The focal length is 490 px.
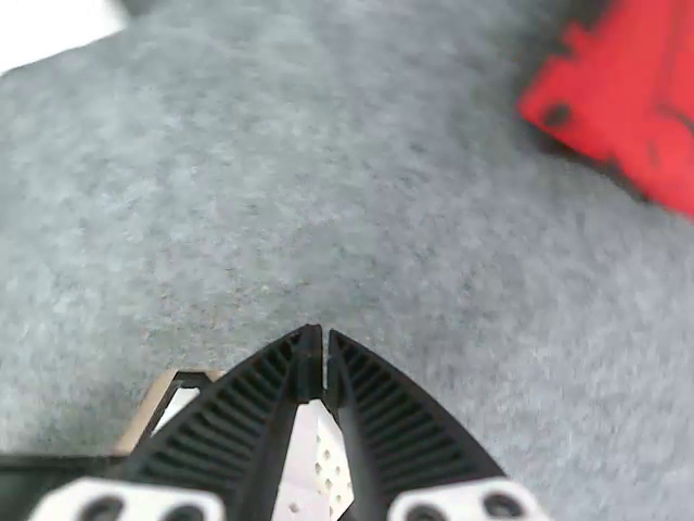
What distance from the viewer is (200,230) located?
208 mm

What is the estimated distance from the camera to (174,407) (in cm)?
22.3

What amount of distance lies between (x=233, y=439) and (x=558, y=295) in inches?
6.81

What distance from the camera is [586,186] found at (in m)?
0.203

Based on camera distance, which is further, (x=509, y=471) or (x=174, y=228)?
(x=509, y=471)

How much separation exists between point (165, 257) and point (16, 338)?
8.3 centimetres

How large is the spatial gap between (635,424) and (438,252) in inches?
5.55

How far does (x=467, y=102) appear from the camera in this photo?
0.190 metres

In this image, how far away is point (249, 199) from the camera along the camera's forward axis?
0.666 feet

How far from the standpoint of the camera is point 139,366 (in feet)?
0.757

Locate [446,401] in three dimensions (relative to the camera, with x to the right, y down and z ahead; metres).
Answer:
(0.043, 0.069, 0.240)

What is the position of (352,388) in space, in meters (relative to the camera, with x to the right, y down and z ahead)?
(-0.001, 0.029, 0.111)

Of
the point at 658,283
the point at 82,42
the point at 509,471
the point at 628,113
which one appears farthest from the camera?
the point at 509,471

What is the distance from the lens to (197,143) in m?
0.195

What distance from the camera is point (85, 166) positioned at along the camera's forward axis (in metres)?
0.198

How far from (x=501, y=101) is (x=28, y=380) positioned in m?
0.247

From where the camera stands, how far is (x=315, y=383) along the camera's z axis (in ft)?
0.407

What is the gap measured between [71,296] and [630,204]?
0.804 feet

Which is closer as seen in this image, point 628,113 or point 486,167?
point 628,113

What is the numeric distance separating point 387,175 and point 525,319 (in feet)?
0.305

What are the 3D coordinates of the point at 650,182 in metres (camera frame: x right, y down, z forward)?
(0.096, -0.026, 0.162)

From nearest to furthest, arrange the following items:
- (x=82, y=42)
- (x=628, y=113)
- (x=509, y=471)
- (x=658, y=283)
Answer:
1. (x=628, y=113)
2. (x=82, y=42)
3. (x=658, y=283)
4. (x=509, y=471)

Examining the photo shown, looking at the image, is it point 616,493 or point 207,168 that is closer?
point 207,168
